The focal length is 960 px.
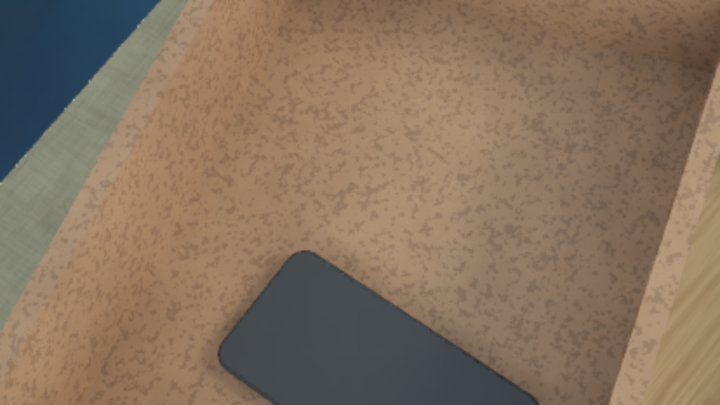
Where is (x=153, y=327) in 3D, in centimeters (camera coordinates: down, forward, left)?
(6.2, 48.7, 10.2)

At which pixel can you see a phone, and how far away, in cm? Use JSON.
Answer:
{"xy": [380, 386], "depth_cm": 44.9}

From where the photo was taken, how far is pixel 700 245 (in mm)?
464

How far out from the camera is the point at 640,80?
50.3cm

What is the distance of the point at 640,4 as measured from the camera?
47.3cm

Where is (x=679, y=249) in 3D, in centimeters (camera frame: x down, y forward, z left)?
(1.9, 38.8, -13.3)

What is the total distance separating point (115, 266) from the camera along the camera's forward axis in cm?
46.6

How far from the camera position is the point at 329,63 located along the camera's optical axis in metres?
0.536

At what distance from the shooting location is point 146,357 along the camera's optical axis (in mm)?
482

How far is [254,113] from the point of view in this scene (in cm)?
53.0

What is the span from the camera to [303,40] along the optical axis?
1.787ft
